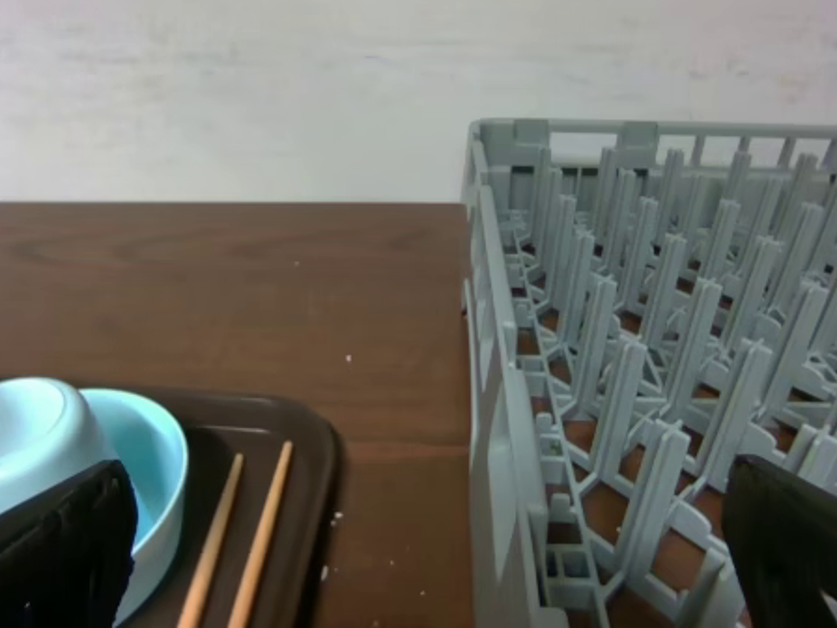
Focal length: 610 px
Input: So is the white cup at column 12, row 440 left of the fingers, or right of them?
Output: Left
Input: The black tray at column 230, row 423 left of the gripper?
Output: Yes
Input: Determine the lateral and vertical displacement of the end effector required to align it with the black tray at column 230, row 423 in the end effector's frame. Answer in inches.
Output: Left: 4 inches / down: 5 inches
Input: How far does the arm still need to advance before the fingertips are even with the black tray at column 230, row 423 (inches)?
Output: 8 inches
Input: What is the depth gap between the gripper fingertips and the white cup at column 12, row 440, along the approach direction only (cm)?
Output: 10 centimeters
